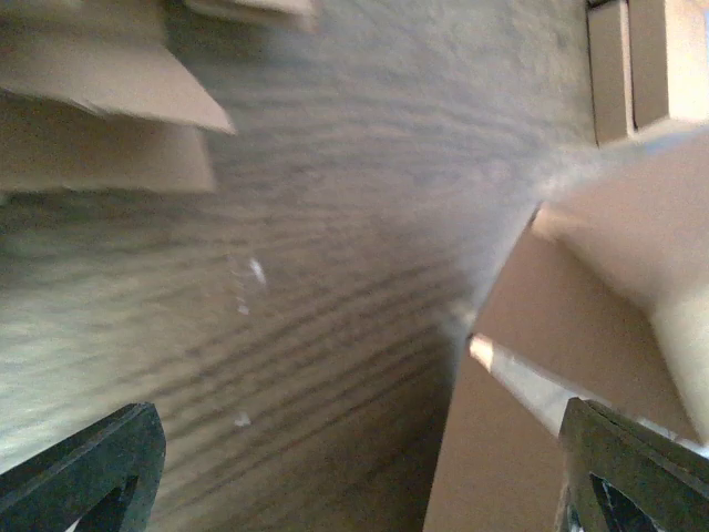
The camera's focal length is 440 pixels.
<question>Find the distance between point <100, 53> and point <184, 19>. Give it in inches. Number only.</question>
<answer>2.2</answer>
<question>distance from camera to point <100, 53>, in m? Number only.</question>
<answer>0.123</answer>
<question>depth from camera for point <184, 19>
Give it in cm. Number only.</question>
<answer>16.6</answer>
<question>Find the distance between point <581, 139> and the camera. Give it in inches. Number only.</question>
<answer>17.2</answer>
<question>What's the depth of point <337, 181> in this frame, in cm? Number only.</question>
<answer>21.9</answer>
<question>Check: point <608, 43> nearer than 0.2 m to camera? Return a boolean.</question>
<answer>False</answer>
